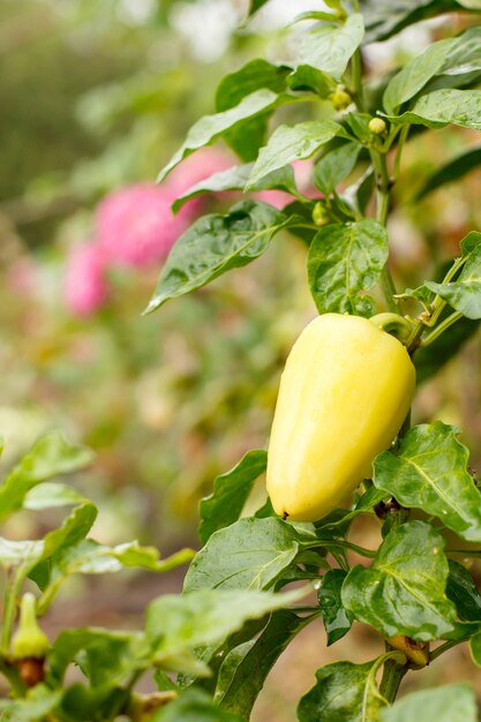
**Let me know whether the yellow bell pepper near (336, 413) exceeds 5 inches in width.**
No.

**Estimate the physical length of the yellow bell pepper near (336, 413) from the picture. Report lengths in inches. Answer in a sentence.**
Along its longest axis, the yellow bell pepper near (336, 413) measures 3.9 inches.

